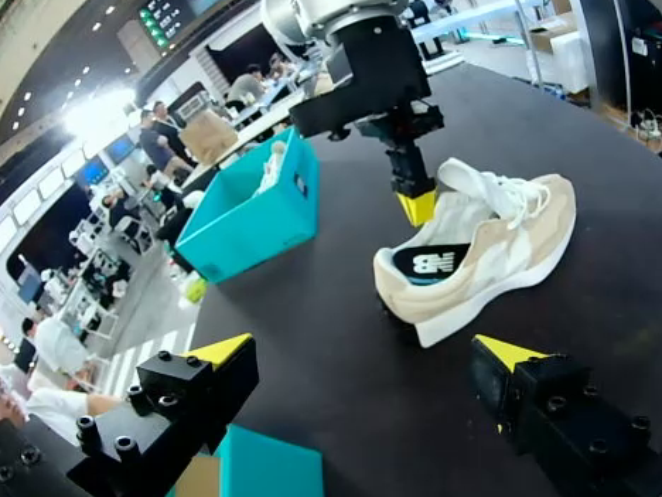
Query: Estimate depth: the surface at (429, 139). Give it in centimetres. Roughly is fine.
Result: 64 cm
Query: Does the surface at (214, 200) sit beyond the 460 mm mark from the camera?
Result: yep
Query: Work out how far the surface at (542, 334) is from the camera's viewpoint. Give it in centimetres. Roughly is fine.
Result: 25 cm
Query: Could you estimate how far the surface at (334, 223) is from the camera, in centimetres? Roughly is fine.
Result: 61 cm
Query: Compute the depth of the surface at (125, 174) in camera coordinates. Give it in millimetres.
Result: 4675 mm
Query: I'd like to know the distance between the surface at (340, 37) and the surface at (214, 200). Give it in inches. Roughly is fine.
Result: 28 in
